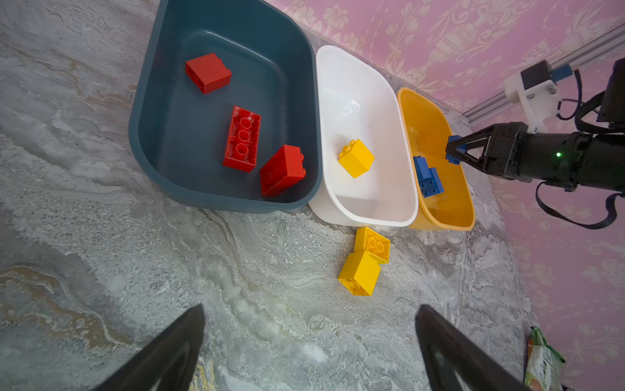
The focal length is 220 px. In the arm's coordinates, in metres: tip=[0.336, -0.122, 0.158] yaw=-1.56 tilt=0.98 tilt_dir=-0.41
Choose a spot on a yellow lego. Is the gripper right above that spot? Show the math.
Yellow lego: at (356, 158)
Going straight down, the gripper lands at: (228, 303)
Gap right in the image ≈ 0.149 m
Gap up in the image ≈ 0.173 m
Image right, in the arm's axes = (cos(yaw), sin(yaw)) = (cos(-1.56), sin(-1.56)) = (0.011, -1.000)
Image up, in the arm's axes = (-sin(yaw), cos(yaw)) = (1.000, 0.011)
Move = gap right · image right + gap up · image up = 0.149 · (0.011, -1.000) + 0.173 · (1.000, 0.011) = (0.175, -0.147) m
New position = tip + move = (0.336, -0.122) + (0.175, -0.147) = (0.511, -0.269) m
Length of the move = √(0.175² + (-0.147)²) = 0.229 m
Lined up (within 0.02 m)? 0.229 ≥ 0.02, so no
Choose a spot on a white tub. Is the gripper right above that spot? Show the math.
White tub: at (376, 198)
Going straight down, the gripper lands at: (228, 303)
Gap right in the image ≈ 0.213 m
Gap up in the image ≈ 0.136 m
Image right, in the arm's axes = (cos(yaw), sin(yaw)) = (cos(-1.56), sin(-1.56)) = (0.011, -1.000)
Image up, in the arm's axes = (-sin(yaw), cos(yaw)) = (1.000, 0.011)
Move = gap right · image right + gap up · image up = 0.213 · (0.011, -1.000) + 0.136 · (1.000, 0.011) = (0.138, -0.212) m
New position = tip + move = (0.336, -0.122) + (0.138, -0.212) = (0.474, -0.334) m
Length of the move = √(0.138² + (-0.212)²) = 0.253 m
Lined up (within 0.02 m)? 0.253 ≥ 0.02, so no
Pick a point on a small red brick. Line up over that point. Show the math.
Small red brick: at (209, 74)
Going straight down, the gripper lands at: (228, 303)
Gap right in the image ≈ -0.055 m
Gap up in the image ≈ 0.226 m
Image right, in the arm's axes = (cos(yaw), sin(yaw)) = (cos(-1.56), sin(-1.56)) = (0.011, -1.000)
Image up, in the arm's axes = (-sin(yaw), cos(yaw)) = (1.000, 0.011)
Move = gap right · image right + gap up · image up = -0.055 · (0.011, -1.000) + 0.226 · (1.000, 0.011) = (0.225, 0.057) m
New position = tip + move = (0.336, -0.122) + (0.225, 0.057) = (0.561, -0.065) m
Length of the move = √(0.225² + 0.057²) = 0.232 m
Lined up already (within 0.02 m)? 0.232 ≥ 0.02, so no
